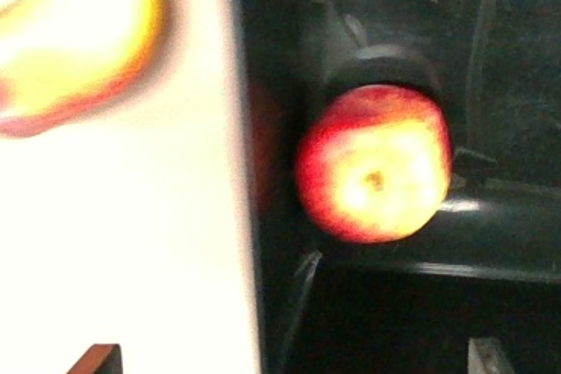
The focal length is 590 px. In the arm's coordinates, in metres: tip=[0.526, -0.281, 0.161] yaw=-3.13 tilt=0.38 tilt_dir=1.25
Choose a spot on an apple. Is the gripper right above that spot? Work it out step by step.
Apple: at (373, 159)
Where the gripper would land: (345, 157)
Gap right in the picture: about 0.012 m
Gap up in the picture: about 0.000 m
Picture right, in the arm's axes = (cos(yaw), sin(yaw)) = (cos(-3.13), sin(-3.13)) = (-1.000, -0.012)
Picture up, in the arm's axes = (-sin(yaw), cos(yaw)) = (0.012, -1.000)
Move = gap right * picture right + gap up * picture up = 0.012 * (-1.000, -0.012) + 0.000 * (0.012, -1.000) = (-0.012, 0.000) m
Target = tip + move = (0.526, -0.281) + (-0.012, 0.000) = (0.514, -0.281) m
Distance to move = sqrt((-0.012)^2 + 0.000^2) = 0.012 m
Lined up (within 0.02 m)? 0.012 < 0.02, so yes
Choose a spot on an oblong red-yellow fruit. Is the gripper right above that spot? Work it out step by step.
Oblong red-yellow fruit: at (56, 53)
Where the gripper would land: (345, 157)
Gap right in the picture: about -0.133 m
Gap up in the picture: about 0.047 m
Picture right, in the arm's axes = (cos(yaw), sin(yaw)) = (cos(-3.13), sin(-3.13)) = (-1.000, -0.012)
Picture up, in the arm's axes = (-sin(yaw), cos(yaw)) = (0.012, -1.000)
Move = gap right * picture right + gap up * picture up = -0.133 * (-1.000, -0.012) + 0.047 * (0.012, -1.000) = (0.134, -0.045) m
Target = tip + move = (0.526, -0.281) + (0.134, -0.045) = (0.660, -0.326) m
Distance to move = sqrt(0.134^2 + (-0.045)^2) = 0.141 m
Lined up (within 0.02 m)? 0.141 >= 0.02, so no
